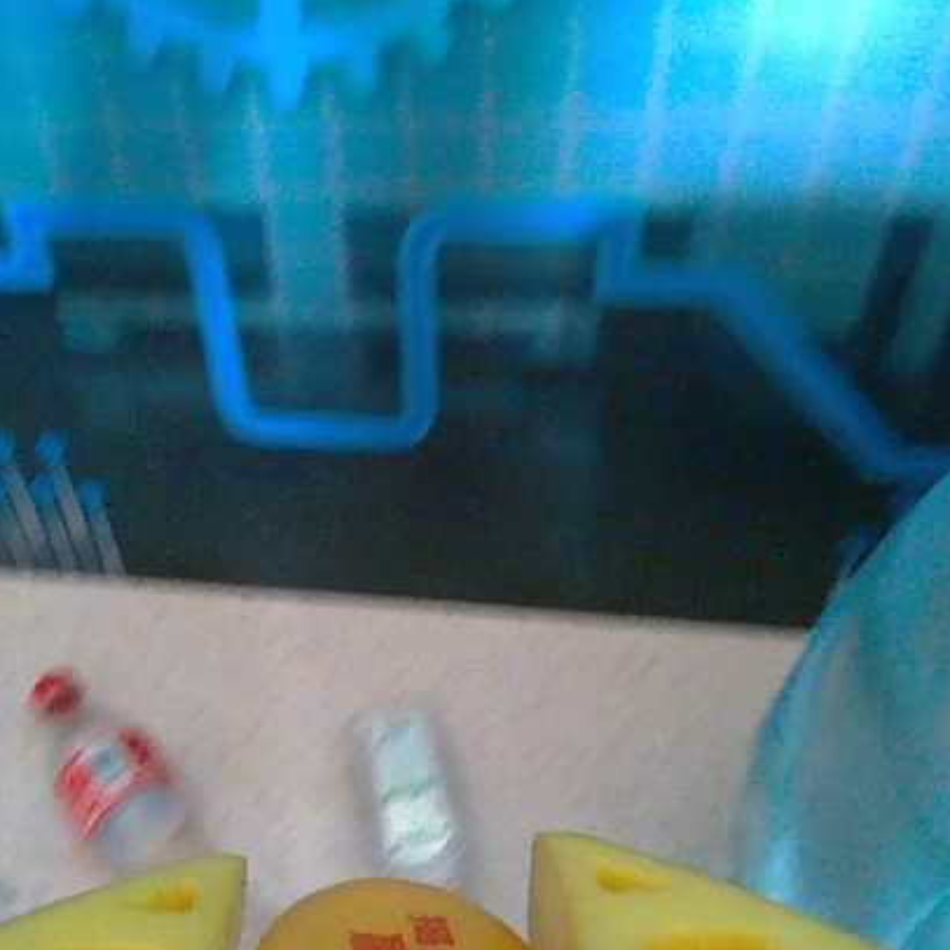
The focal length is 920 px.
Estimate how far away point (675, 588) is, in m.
0.607
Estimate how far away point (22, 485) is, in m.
0.643
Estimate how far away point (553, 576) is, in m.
0.617
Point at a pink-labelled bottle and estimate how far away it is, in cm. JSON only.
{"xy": [120, 796], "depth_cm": 49.1}
